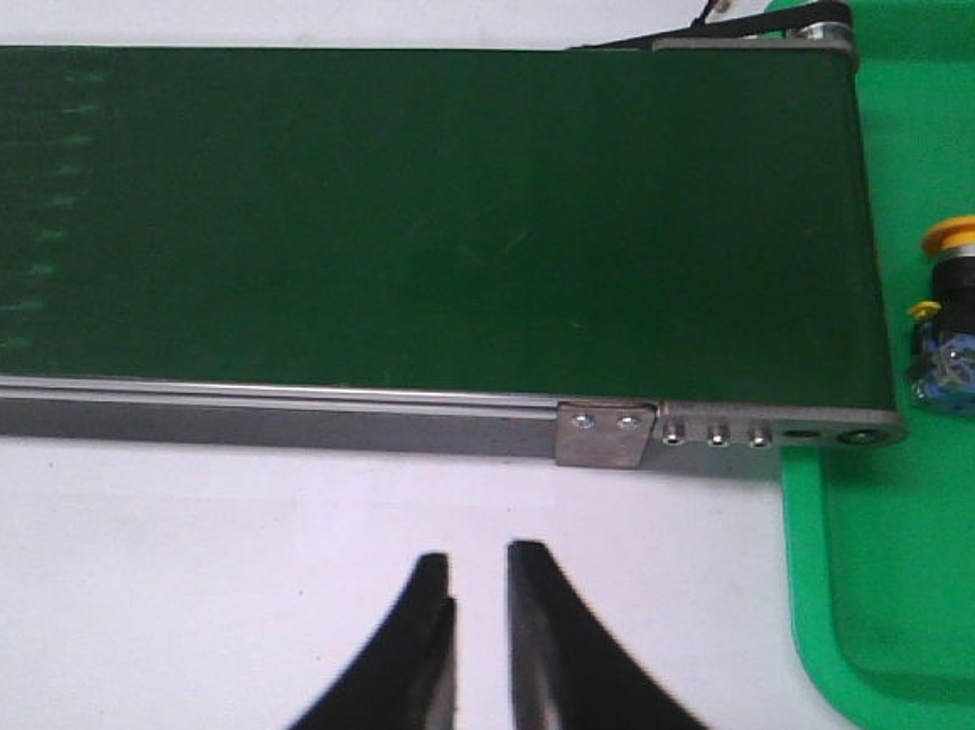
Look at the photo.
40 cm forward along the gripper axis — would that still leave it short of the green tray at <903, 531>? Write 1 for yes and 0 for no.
0
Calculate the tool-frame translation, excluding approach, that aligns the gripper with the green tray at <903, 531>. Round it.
Right: 16 cm / down: 9 cm
